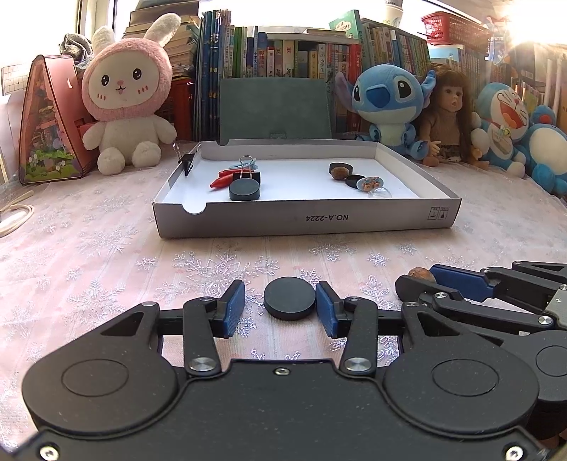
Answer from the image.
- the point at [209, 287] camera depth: 6.8 inches
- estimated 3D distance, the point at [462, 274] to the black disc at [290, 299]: 4.5 inches
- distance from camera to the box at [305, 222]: 8.7 inches
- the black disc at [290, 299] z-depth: 6.1 inches
